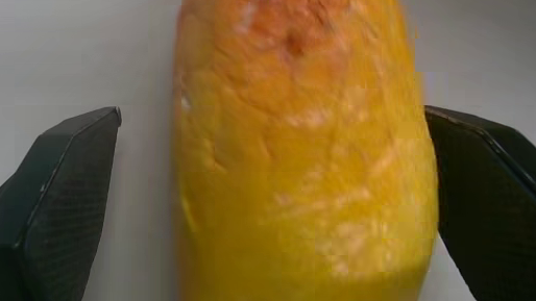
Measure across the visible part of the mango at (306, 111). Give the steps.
Real size ≈ 4.4 cm
Endpoints: (172, 111), (422, 111)
Apparent size = 422 - 172 = 250 px
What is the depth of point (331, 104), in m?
0.065
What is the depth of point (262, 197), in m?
0.060
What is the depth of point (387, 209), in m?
0.062
